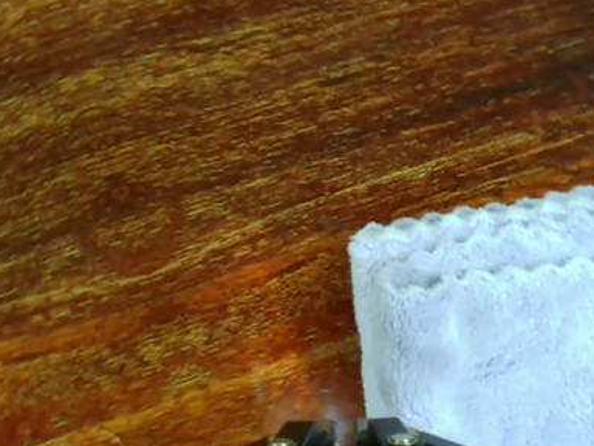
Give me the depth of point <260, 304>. The distance from the camera to point <260, 304> is 32.7 cm.
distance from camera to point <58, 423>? From the lens, point <58, 423> is about 33.0 cm away.
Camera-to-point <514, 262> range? From the viewpoint of this photo, point <514, 262> is 29.9 cm away.
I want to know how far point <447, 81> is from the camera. The image puts point <447, 81> at a depth of 32.1 cm.
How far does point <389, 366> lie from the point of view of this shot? Seen from the camera, point <389, 366> lies at a depth of 28.2 cm.
